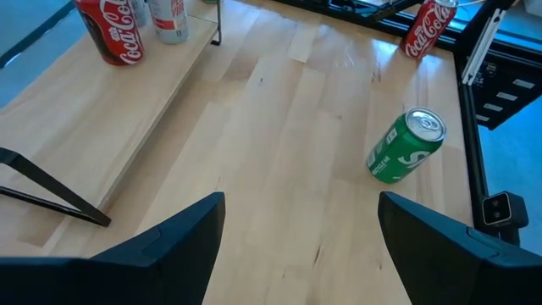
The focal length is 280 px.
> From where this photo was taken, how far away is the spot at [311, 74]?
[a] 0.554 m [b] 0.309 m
[a]
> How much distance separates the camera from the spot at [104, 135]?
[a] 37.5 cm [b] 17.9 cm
[a]
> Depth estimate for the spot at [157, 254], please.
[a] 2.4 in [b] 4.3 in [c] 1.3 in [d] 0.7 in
[a]
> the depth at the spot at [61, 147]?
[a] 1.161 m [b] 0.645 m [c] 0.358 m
[c]
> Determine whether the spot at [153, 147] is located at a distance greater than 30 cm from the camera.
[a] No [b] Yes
[b]
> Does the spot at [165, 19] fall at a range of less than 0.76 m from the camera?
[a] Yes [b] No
[a]
